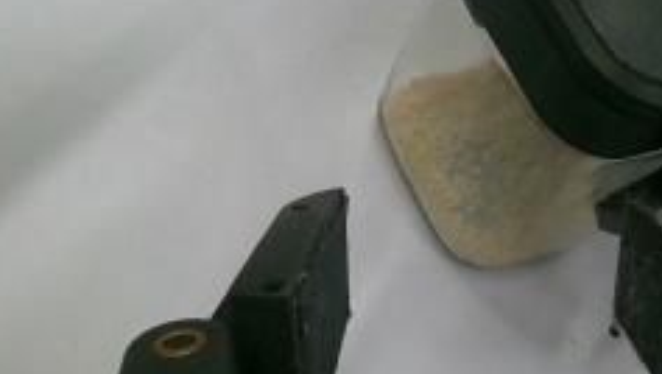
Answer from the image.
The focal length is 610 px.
Input: distance from the surface at (624, 20) to the surface at (425, 277)?
Output: approx. 0.091 meters
Input: distance from the surface at (48, 79) to the surface at (297, 233)?
Output: approx. 0.125 meters
Input: distance from the surface at (115, 93) to the surface at (353, 62)?
Output: approx. 0.076 meters
Input: Guess how far the surface at (115, 93) is from the lens.
Output: approx. 0.189 meters
